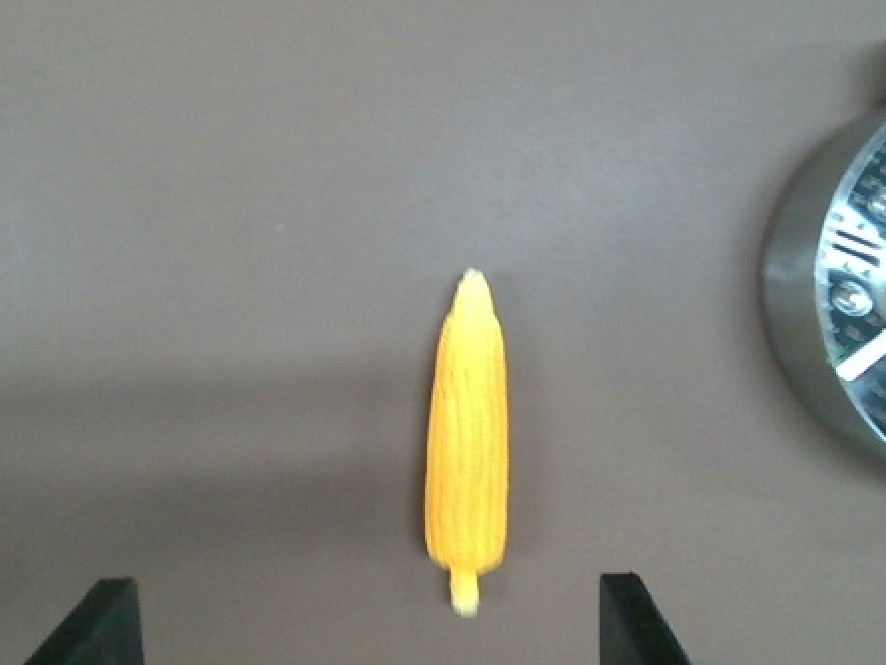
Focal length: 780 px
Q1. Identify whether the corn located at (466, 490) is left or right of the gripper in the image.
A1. Right for the corn located at (466, 490).

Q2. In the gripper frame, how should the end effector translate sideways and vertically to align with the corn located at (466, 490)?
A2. Move 38 millimeters right and 83 millimeters down.

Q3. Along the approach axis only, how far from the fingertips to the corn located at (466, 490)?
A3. 285 millimeters more.

